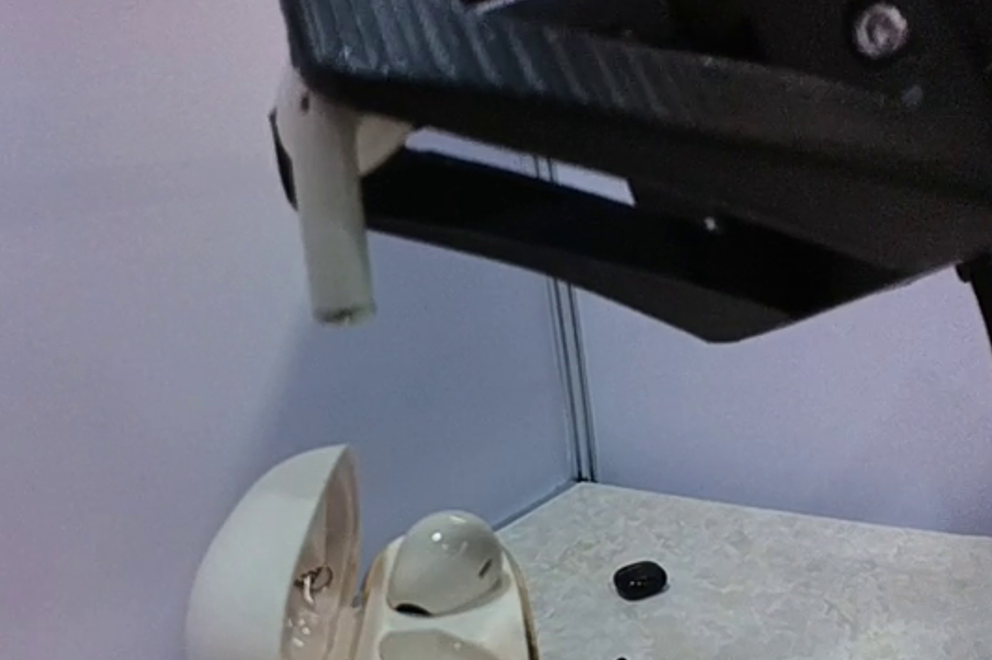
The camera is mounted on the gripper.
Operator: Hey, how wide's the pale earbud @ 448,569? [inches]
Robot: roughly 0.6 in
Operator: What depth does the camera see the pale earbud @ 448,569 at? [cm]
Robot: I'd say 8.2 cm.
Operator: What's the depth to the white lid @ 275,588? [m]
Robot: Depth: 0.070 m.
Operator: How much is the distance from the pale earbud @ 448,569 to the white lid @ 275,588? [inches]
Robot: Close to 0.9 in.
